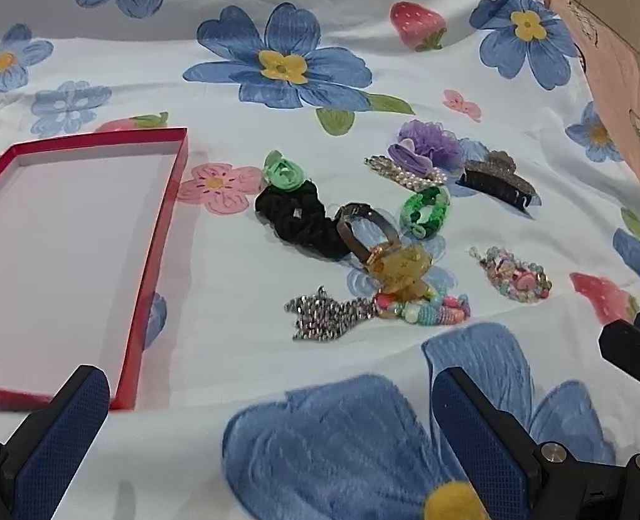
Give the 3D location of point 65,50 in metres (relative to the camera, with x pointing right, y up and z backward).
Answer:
(-0.354, 0.306, -0.407)

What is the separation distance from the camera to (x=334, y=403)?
6.84 inches

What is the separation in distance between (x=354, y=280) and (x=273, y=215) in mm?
83

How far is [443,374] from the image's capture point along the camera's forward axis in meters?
0.108

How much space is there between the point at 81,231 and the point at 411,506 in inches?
11.86

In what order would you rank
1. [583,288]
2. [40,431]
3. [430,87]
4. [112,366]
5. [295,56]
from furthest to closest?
1. [430,87]
2. [295,56]
3. [583,288]
4. [112,366]
5. [40,431]

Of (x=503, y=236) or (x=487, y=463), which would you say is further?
(x=503, y=236)

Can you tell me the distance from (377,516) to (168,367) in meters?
0.139

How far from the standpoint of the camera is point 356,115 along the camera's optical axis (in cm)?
47.0

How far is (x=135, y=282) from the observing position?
0.241 meters

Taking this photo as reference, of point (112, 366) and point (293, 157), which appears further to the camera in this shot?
point (293, 157)

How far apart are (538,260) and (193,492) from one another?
359mm

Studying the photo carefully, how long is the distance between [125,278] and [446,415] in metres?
0.223

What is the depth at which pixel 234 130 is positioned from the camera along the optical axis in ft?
1.302

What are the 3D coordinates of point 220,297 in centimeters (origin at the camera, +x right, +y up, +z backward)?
(-6.5, -2.5, -25.0)

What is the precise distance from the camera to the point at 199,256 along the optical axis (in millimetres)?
273

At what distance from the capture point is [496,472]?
7.3 cm

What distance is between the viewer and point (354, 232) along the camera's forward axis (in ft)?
1.061

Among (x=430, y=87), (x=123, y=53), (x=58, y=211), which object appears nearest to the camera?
(x=58, y=211)

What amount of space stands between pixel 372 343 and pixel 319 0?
570 mm

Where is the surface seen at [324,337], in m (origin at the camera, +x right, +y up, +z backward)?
(0.003, -0.049, -0.241)

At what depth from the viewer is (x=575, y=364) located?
9.73 inches

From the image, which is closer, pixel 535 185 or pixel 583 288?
pixel 583 288
